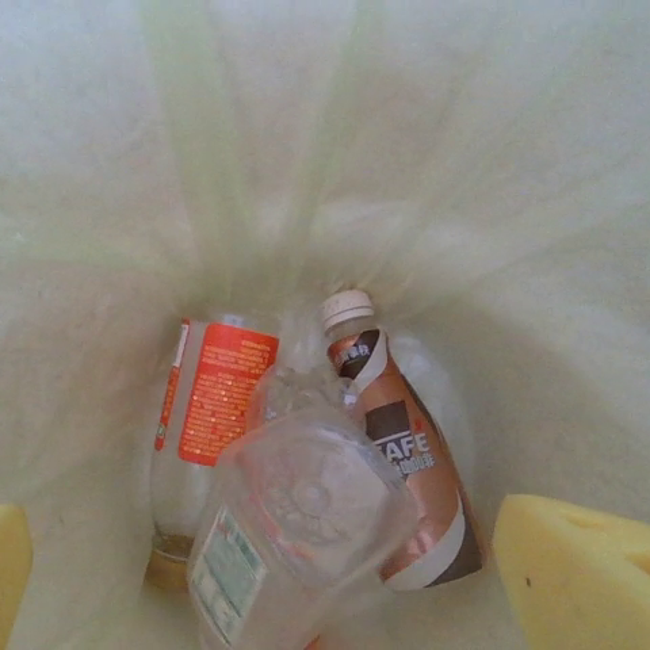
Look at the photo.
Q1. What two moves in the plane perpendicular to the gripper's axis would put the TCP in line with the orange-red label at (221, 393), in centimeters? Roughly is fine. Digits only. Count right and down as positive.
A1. -2, 8

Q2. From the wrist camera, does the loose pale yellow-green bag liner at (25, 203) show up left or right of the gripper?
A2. left

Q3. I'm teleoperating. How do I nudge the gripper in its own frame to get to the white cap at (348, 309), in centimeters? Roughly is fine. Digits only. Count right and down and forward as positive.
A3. 5, 5, 22

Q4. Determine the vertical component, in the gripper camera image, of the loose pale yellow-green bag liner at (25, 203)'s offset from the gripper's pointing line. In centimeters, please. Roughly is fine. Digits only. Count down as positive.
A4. -4

